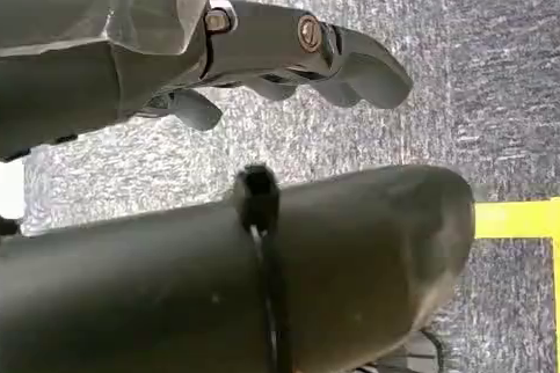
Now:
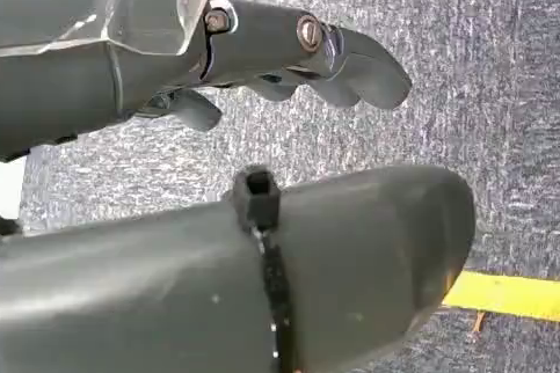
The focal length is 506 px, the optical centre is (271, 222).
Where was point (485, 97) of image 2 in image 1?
[425, 46]
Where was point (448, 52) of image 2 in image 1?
[387, 9]
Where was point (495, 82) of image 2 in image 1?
[432, 30]
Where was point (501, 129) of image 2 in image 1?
[442, 72]
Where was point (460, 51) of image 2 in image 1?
[398, 6]
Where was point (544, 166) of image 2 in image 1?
[483, 99]
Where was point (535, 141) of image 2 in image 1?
[472, 79]
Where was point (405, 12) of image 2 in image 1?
out of view
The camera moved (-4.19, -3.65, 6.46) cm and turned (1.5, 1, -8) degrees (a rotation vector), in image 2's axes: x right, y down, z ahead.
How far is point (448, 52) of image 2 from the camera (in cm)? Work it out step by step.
Same point in image 1: (387, 9)
Lens distortion: small
With the camera's turn undone = (387, 9) rotated by (-1.5, -1, 8) degrees = (404, 43)
Disparity in x = 404 - 448 = -44 px
Pixels from centre = 404 - 271 = 133 px
Depth = (focal length * move right - pixels from centre * move ahead) / disparity = (506 * (-4.19) - 133 * 6.46) / (-44) = (-2120.14 - 859.18) / (-44) = -2979.32 / (-44) = 67.7 cm
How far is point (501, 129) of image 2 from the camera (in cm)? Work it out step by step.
Same point in image 1: (442, 72)
Lens distortion: small
With the camera's turn undone = (442, 72) rotated by (-1.5, -1, 8) degrees = (449, 111)
Disparity in x = 449 - 501 = -52 px
Pixels from centre = 449 - 271 = 178 px
Depth = (focal length * move right - pixels from centre * move ahead) / disparity = (506 * (-4.19) - 178 * 6.46) / (-52) = (-2120.14 - 1149.88) / (-52) = -3270.02 / (-52) = 62.9 cm
